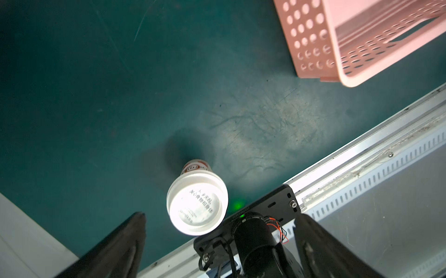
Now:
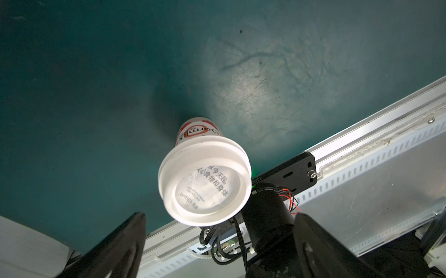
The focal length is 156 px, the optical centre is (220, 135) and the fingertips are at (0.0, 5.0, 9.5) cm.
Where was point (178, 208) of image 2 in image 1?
[179, 221]
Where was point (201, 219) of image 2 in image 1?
[195, 230]
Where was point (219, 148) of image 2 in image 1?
[201, 178]
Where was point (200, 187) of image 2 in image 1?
[193, 206]
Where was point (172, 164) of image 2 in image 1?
[175, 189]
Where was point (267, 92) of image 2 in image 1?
[243, 140]
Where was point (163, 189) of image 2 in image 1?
[168, 205]
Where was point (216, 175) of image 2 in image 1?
[204, 197]
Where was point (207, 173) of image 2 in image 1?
[197, 196]
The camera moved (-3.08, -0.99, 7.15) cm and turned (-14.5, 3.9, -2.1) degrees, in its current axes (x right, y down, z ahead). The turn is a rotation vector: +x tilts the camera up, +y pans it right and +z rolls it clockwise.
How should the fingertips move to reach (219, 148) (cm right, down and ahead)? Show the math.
In image 1: (201, 178)
Lens distortion: small
With the camera's turn undone = (201, 178) rotated by (14.5, -3.9, 2.1) degrees = (190, 137)
Shift in x = 190 − 219 = -29 px
Pixels from centre = 190 − 220 = -30 px
Depth = (focal length × move right − pixels from centre × move ahead) ÷ shift = (156 × (-3.08) − (-30) × 7.15) ÷ (-29) = (-480.48 − (-214.5)) ÷ (-29) = -265.98 ÷ (-29) = 9.2 cm
Right of the camera = (x − centre x) × depth ÷ focal length = (219 − 220) × 9.2 ÷ 156 = -0.1 cm
Down from the camera = (y − centre y) × depth ÷ focal length = (148 − 135) × 9.2 ÷ 156 = 0.8 cm
Offset = (right, down, depth) − fingertips = (-0.1, 0.8, 9.2) − (0.0, 5.0, 9.5) = (-0.1, -4.2, -0.3) cm
Between the fingers? no
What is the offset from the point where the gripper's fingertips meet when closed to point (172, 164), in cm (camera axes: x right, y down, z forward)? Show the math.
In image 1: (175, 189)
Lens distortion: small, but non-square pixels can throw off triangulation
Depth by eye ≈ 9.4 cm
Right of the camera = (x − centre x) × depth ÷ focal length = (172 − 220) × 9.4 ÷ 156 = -2.9 cm
Down from the camera = (y − centre y) × depth ÷ focal length = (164 − 135) × 9.4 ÷ 156 = 1.7 cm
Offset = (right, down, depth) − fingertips = (-2.9, 1.7, 9.4) − (0.0, 5.0, 9.5) = (-2.9, -3.3, -0.1) cm
Between the fingers? no
